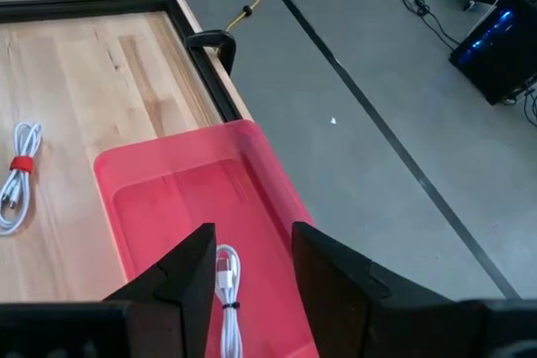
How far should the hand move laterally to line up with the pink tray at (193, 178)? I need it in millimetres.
51 millimetres to the left.
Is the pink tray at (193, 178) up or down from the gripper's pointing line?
Down.
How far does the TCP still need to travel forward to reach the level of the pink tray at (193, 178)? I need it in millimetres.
281 millimetres.
